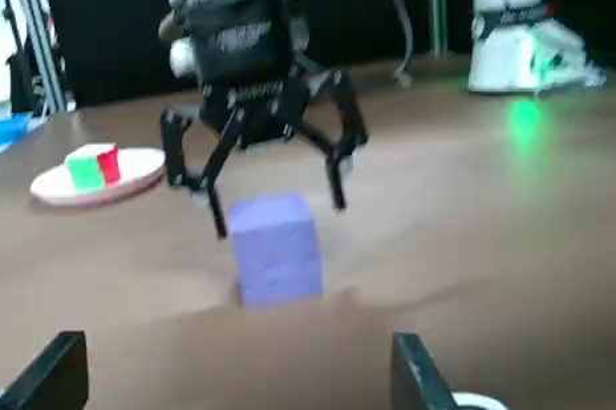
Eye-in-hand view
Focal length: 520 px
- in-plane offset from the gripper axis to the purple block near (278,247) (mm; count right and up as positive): [+11, -27]
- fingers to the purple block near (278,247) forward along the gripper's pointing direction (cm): 20
